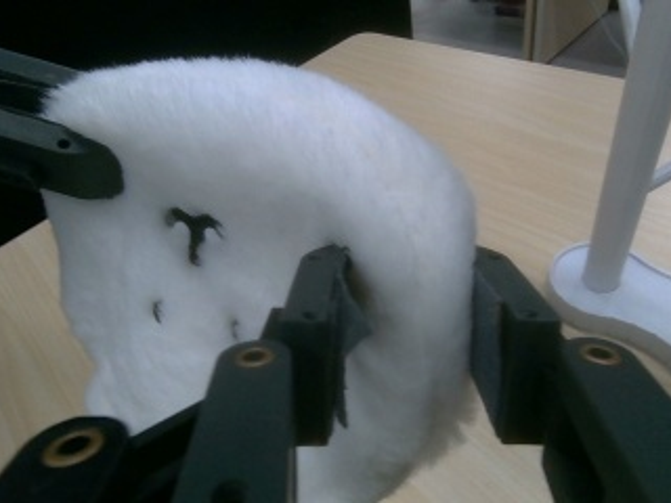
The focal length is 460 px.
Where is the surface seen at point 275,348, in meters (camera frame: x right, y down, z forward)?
(-0.009, 0.014, 0.067)

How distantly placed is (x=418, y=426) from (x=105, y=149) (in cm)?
10.5

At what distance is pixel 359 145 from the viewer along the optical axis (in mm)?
99

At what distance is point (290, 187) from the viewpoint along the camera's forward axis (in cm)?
10.8

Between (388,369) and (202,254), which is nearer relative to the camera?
(388,369)

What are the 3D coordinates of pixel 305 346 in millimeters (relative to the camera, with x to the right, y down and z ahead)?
(-5, 15, 70)

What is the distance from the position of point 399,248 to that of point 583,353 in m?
0.041

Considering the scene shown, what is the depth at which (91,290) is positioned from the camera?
5.66 inches

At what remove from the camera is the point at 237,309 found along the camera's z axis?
13.3 cm

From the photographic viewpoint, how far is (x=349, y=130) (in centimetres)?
10.1

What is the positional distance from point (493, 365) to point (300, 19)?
1.222 m

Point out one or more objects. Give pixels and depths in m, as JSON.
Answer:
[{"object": "plush toy", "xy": [263, 189], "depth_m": 0.112}]

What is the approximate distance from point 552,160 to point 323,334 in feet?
1.138

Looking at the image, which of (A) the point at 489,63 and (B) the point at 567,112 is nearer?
(B) the point at 567,112

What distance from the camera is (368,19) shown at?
4.161 feet

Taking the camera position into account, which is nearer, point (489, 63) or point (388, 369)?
point (388, 369)

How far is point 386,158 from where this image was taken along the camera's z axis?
98 mm

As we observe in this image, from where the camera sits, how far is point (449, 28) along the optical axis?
1925mm
